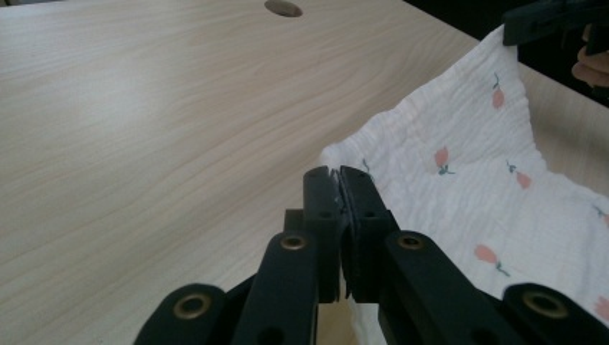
Q: The spot at (333, 78) is further than the spot at (210, 177) by how much, in centimetres? Return JSON.
A: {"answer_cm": 11}
Q: Ranking the spot at (207, 29) and the spot at (96, 43) by distance from the camera, which comes out farther? Return JSON.
A: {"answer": "spot at (207, 29)"}
Q: Which is more close to camera, the spot at (576, 33) or the spot at (55, 58)? Return JSON.
A: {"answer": "spot at (55, 58)"}
Q: The spot at (527, 194) — depth, in centimetres? Return JSON.
A: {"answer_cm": 25}
Q: how far is the spot at (210, 177) from the spot at (207, 29) in real life
I need it in centimetres. Return JSON.
A: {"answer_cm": 20}
